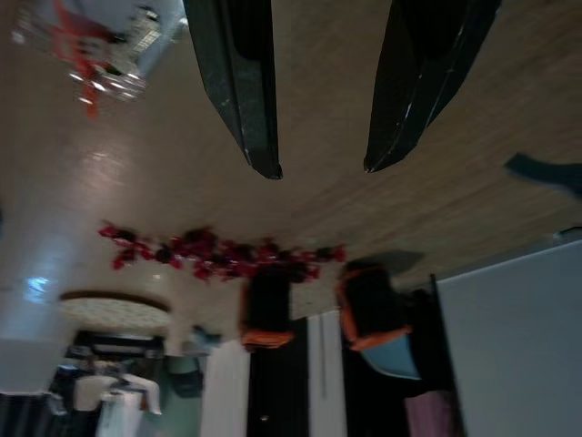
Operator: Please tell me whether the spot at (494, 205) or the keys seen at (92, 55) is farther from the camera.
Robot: The spot at (494, 205)
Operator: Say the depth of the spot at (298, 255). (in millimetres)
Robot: 430 mm
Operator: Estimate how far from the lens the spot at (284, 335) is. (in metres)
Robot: 0.441 m
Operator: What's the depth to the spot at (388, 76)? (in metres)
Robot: 0.086 m
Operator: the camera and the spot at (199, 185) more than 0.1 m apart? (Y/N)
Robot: Y
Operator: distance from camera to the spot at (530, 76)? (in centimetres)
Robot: 21.3 cm
